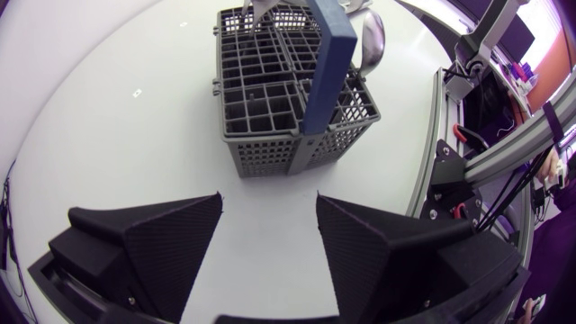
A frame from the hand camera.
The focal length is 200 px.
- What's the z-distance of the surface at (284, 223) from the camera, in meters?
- 0.246 meters
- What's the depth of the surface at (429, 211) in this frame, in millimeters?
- 217 millimeters
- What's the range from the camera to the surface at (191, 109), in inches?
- 12.0 inches
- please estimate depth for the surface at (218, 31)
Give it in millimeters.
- 212 millimeters
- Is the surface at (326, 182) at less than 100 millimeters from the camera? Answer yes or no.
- No
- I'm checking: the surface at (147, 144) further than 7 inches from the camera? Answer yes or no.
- Yes
